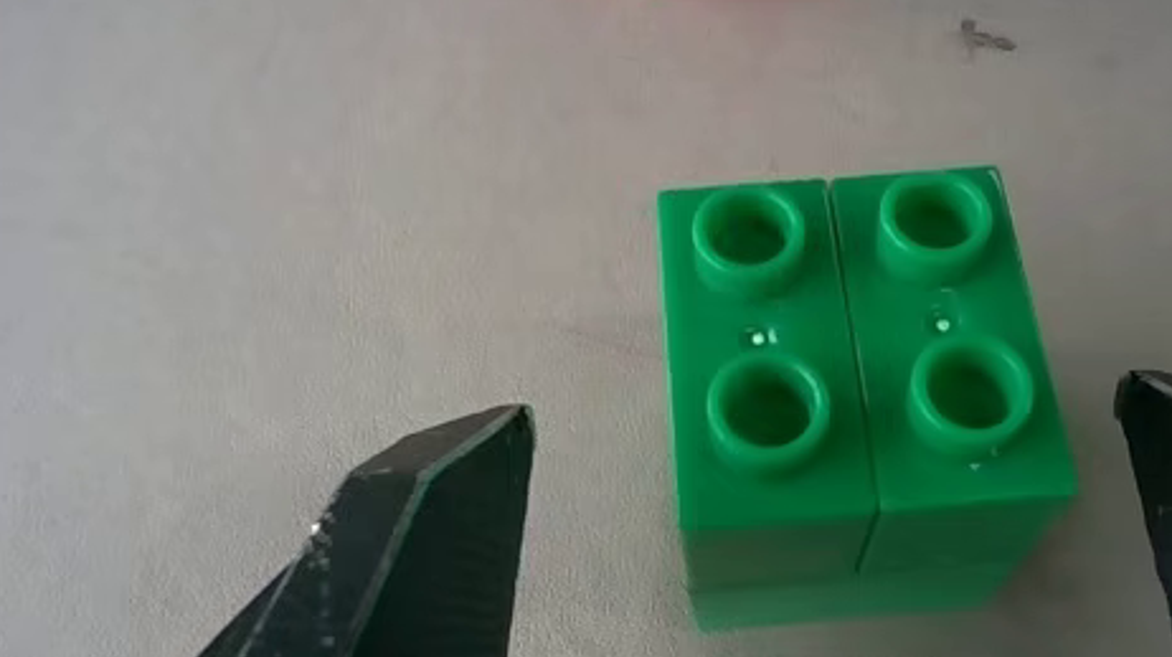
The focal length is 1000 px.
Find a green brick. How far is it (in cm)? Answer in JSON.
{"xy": [972, 450], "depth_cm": 7.9}
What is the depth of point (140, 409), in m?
0.116
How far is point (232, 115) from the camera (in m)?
0.135
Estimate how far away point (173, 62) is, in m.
0.140
